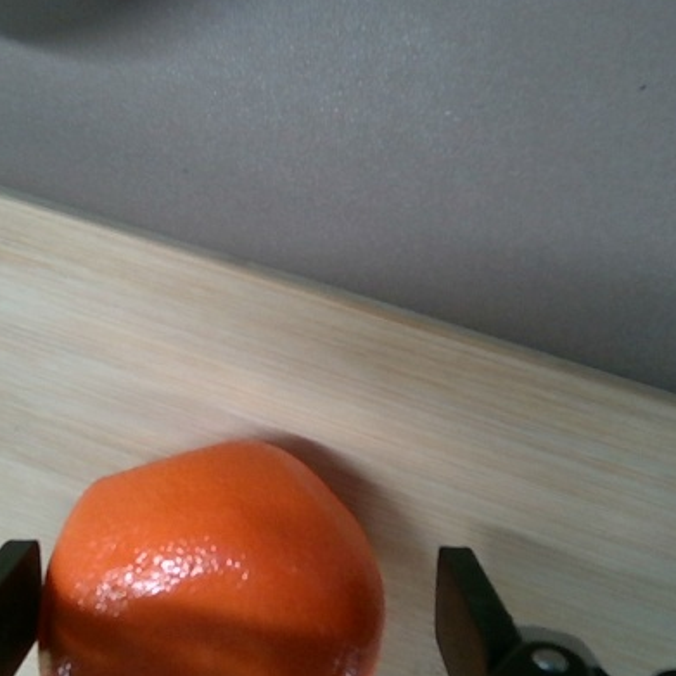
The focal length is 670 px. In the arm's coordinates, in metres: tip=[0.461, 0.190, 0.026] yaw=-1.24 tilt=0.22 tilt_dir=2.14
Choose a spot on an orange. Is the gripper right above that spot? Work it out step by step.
Orange: pixel (213, 599)
Spot straight below the gripper: (239, 584)
Gap right in the image ≈ 0.006 m (as if seen from straight overhead; perspective puts the point's pixel left of the landing spot)
Gap up in the image ≈ 0.016 m (as if seen from straight overhead; perspective puts the point's pixel below the landing spot)
Image right, in the arm's axes = (cos(yaw), sin(yaw)) = (cos(-1.24), sin(-1.24)) = (0.325, -0.946)
Image up, in the arm's axes = (-sin(yaw), cos(yaw)) = (0.946, 0.325)
Move = gap right × image right + gap up × image up = 0.006 × (0.325, -0.946) + 0.016 × (0.946, 0.325) = (0.017, 0.000) m
New position = tip + move = (0.461, 0.190) + (0.017, 0.000) = (0.478, 0.190) m
Length of the move = √(0.017² + 0.000²) = 0.017 m
Lined up (within 0.02 m)? 0.017 < 0.02, so yes
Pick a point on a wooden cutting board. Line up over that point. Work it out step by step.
Wooden cutting board: pixel (647, 522)
Spot straight below the gripper: (239, 584)
Gap right in the image ≈ 0.098 m
Gap up in the image ≈ 0.014 m
Image right, in the arm's axes = (cos(yaw), sin(yaw)) = (cos(-1.24), sin(-1.24)) = (0.325, -0.946)
Image up, in the arm's axes = (-sin(yaw), cos(yaw)) = (0.946, 0.325)
Move = gap right × image right + gap up × image up = 0.098 × (0.325, -0.946) + 0.014 × (0.946, 0.325) = (0.045, -0.088) m
New position = tip + move = (0.461, 0.190) + (0.045, -0.088) = (0.506, 0.102) m
Length of the move = √(0.045² + (-0.088)²) = 0.099 m
Lined up to begin with (within 0.02 m)? 0.099 ≥ 0.02, so no
